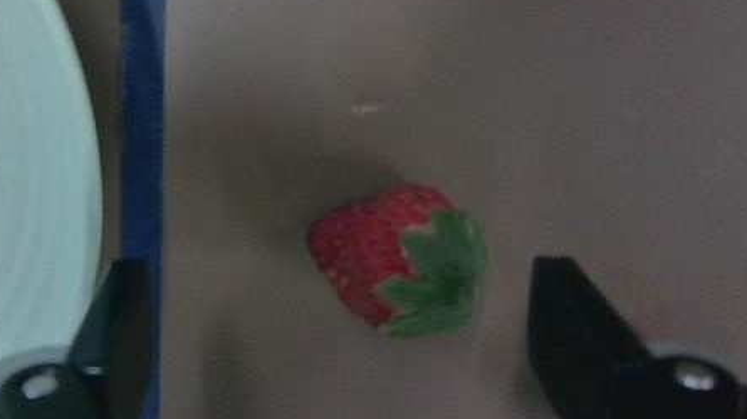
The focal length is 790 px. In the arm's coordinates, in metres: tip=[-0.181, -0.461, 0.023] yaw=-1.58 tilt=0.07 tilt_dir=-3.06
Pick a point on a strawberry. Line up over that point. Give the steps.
Strawberry: at (402, 255)
Going straight down, the gripper lands at: (339, 287)
Gap right in the image ≈ 0.013 m
Gap up in the image ≈ 0.009 m
Image right, in the arm's axes = (cos(yaw), sin(yaw)) = (cos(-1.58), sin(-1.58)) = (-0.009, -1.000)
Image up, in the arm's axes = (-sin(yaw), cos(yaw)) = (1.000, -0.009)
Move = gap right × image right + gap up × image up = 0.013 × (-0.009, -1.000) + 0.009 × (1.000, -0.009) = (0.009, -0.013) m
Target = tip + move = (-0.181, -0.461) + (0.009, -0.013) = (-0.172, -0.474) m
Distance to move = √(0.009² + (-0.013)²) = 0.016 m
Lined up to begin with (within 0.02 m)? 0.016 < 0.02, so yes
